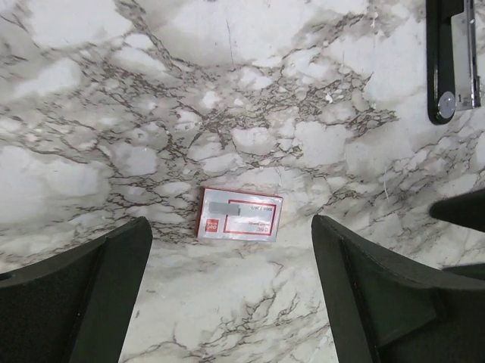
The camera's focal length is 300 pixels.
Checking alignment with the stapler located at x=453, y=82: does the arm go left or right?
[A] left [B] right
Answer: B
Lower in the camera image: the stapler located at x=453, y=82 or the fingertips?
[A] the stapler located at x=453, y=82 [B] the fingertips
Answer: B
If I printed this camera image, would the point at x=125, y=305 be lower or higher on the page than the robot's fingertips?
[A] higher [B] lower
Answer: B
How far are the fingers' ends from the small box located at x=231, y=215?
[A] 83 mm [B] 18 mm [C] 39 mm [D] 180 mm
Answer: A
